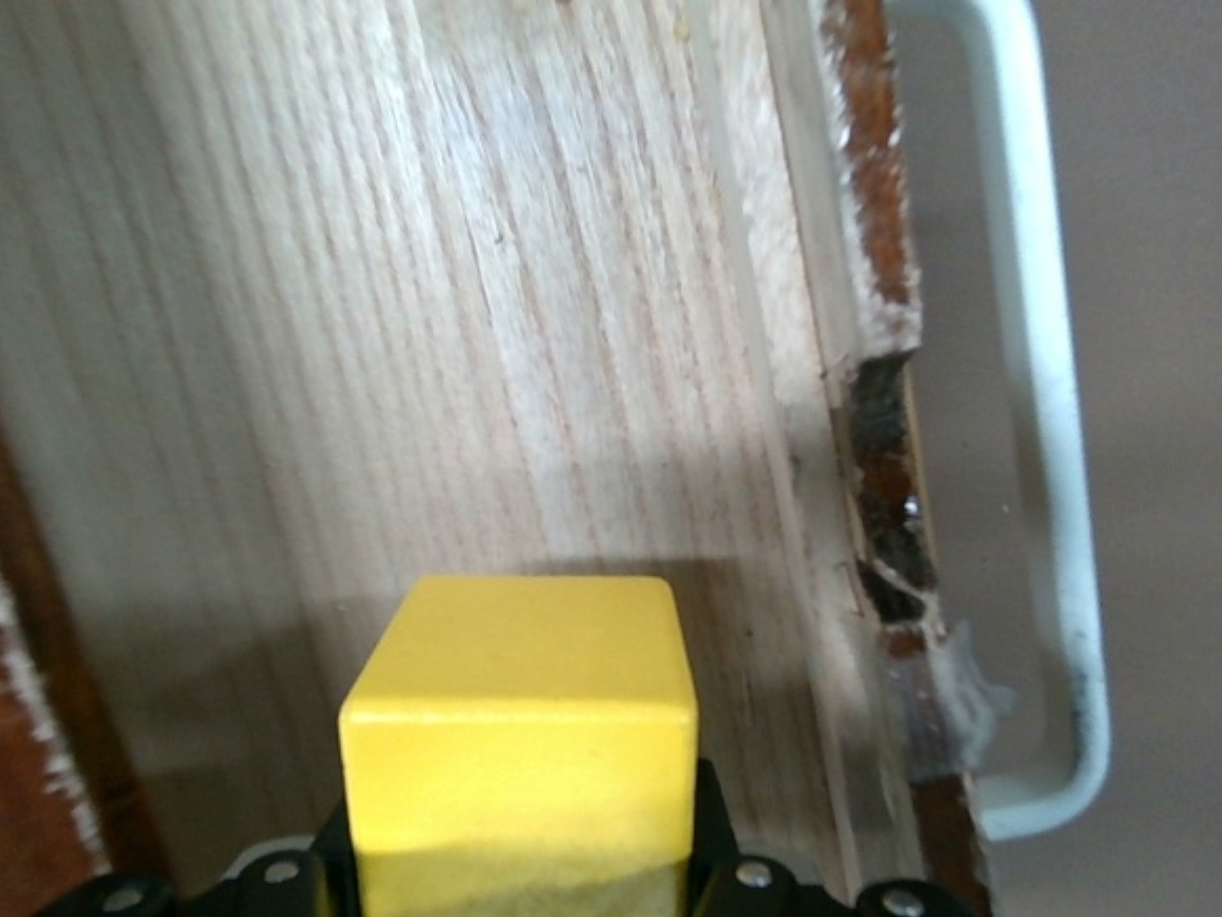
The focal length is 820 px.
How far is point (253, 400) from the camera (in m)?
0.20
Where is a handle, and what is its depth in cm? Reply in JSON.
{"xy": [1029, 800], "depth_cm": 15.8}
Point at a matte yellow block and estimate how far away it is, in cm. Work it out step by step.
Pixel: (520, 709)
Edges: (345, 780), (693, 780)
Size in the image = 693 − 345 = 348 px
True size ≈ 4.7 cm
Depth = focal length × true size / size in the image = 820 × 4.7 / 348 = 11.1 cm
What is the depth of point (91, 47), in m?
0.18
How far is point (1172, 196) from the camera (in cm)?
26.7
